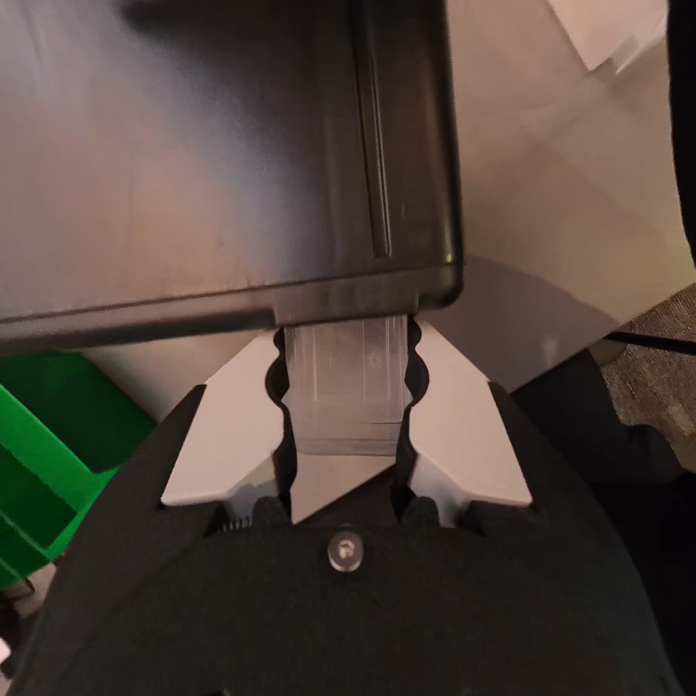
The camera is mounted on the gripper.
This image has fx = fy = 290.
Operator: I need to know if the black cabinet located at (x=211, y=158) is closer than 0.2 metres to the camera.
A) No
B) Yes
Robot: B) Yes
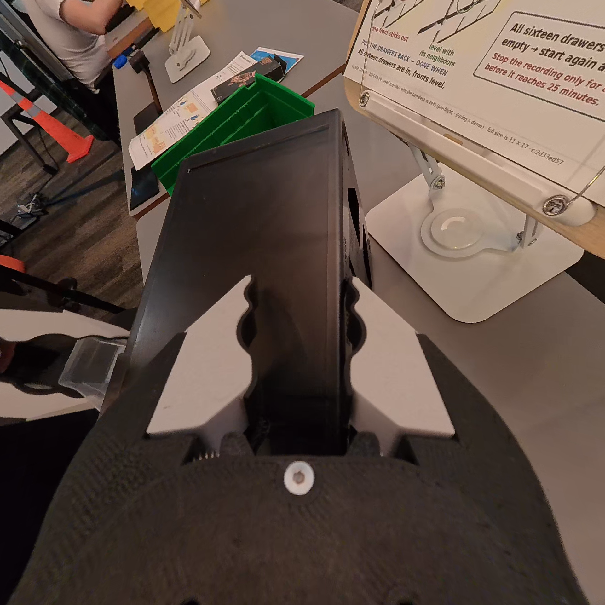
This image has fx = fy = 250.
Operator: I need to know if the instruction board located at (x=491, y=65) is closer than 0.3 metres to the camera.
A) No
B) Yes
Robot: B) Yes
